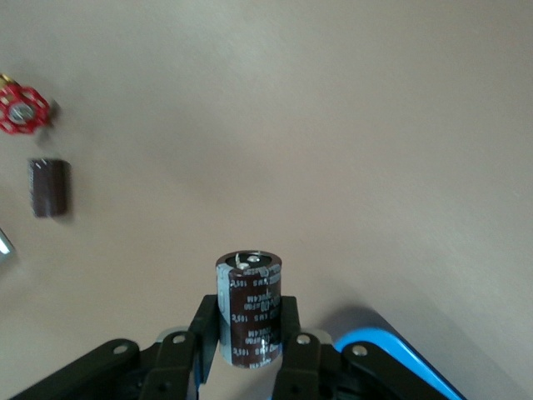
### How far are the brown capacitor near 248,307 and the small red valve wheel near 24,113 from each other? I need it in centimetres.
32.0 centimetres

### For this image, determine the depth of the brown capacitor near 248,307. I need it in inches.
5.6 inches

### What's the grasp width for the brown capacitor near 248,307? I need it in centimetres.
2.8 centimetres

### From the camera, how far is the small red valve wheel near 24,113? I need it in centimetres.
31.6 centimetres

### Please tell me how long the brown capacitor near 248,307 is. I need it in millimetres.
54 millimetres

